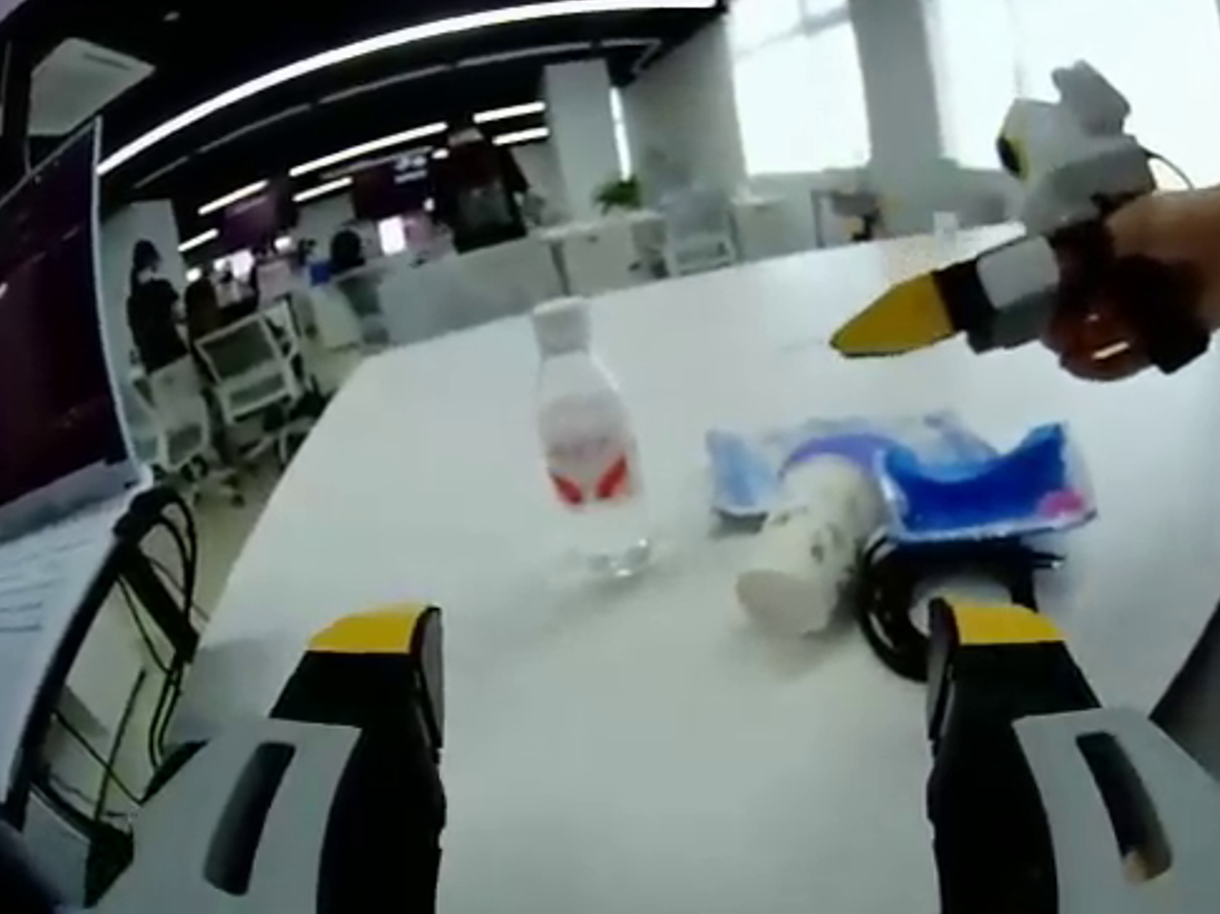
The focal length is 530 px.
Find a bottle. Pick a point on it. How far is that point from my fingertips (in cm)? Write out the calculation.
Where the fingertips would meet: at (659, 589), depth ≈ 12.4 cm
Bottle: at (583, 428), depth ≈ 28.9 cm
Ahead = object depth - fingertip depth = 28.9 - 12.4 = 16.5 cm
Right of the fingertips ≈ -4.5 cm
Down from the fingertips ≈ -2.6 cm
Total distance = sqrt(ahead^2 + right^2 + down^2) = sqrt(16.5^2 + (-4.5)^2 + (-2.6)^2) = 17.3 cm
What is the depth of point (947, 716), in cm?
7.0
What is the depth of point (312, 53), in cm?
285.7
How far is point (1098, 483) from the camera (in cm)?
30.9
